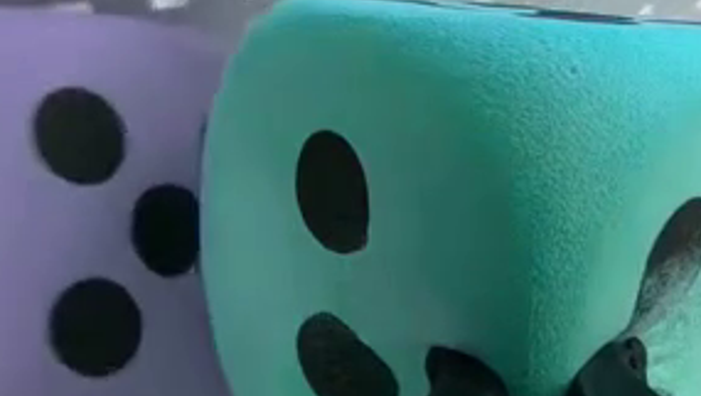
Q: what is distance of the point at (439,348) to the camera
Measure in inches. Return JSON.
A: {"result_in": 3.9}
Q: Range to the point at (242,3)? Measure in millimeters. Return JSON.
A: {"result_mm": 192}
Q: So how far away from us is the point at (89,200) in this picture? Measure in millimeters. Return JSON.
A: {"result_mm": 142}
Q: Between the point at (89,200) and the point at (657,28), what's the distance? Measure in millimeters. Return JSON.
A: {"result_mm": 95}
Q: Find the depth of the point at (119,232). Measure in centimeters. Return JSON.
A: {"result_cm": 14.4}
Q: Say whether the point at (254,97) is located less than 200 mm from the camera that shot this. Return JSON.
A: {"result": true}
